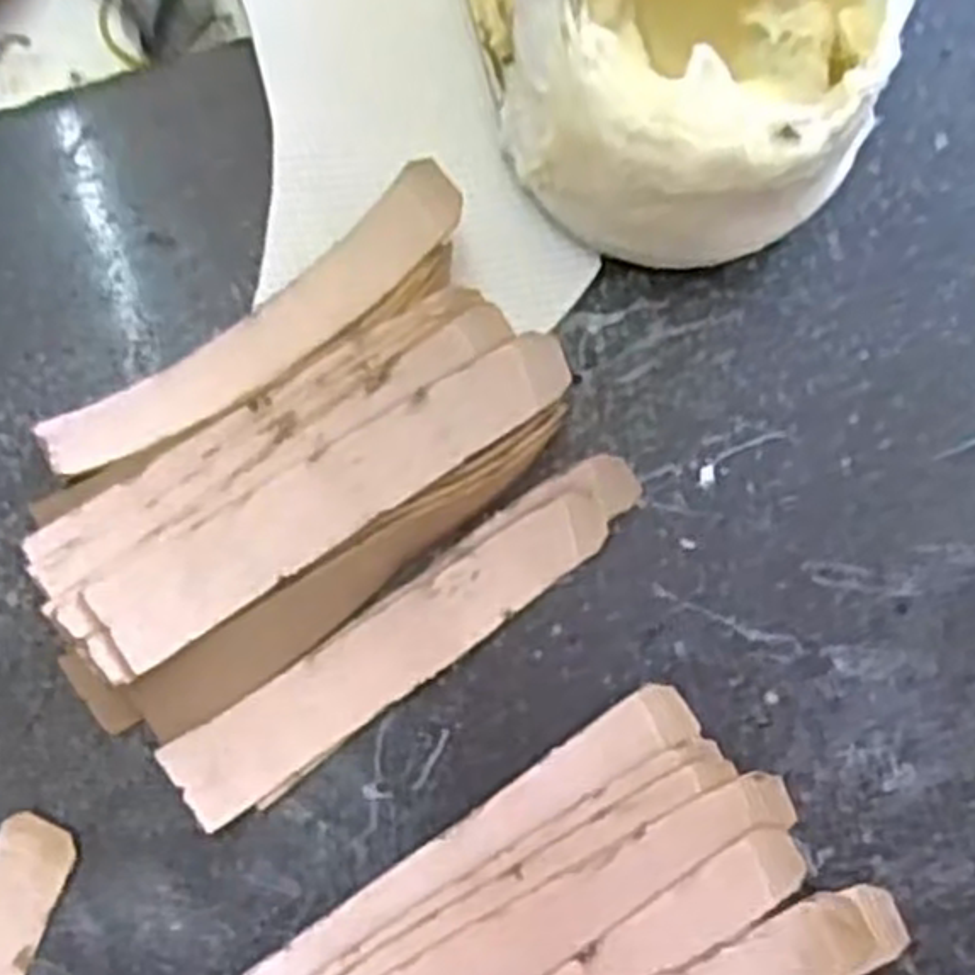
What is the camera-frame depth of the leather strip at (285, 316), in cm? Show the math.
Edges: (56, 473), (458, 189)
True size parallel to the image plane ~ 11.6 cm
Size in pixels = sqrt((458 - 56)**2 + (473 - 189)**2) = 492 px
Focal length ~ 1160 px
Depth = focal length * true size / size in pixels = 1160 * 11.6 / 492 = 27.3 cm
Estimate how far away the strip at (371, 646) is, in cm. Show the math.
Edges: (183, 799), (636, 480)
True size parallel to the image plane ~ 13.1 cm
Size in pixels = sqrt((636 - 183)**2 + (799 - 480)**2) = 554 px
Depth = focal length * true size / size in pixels = 1160 * 13.1 / 554 = 27.4 cm
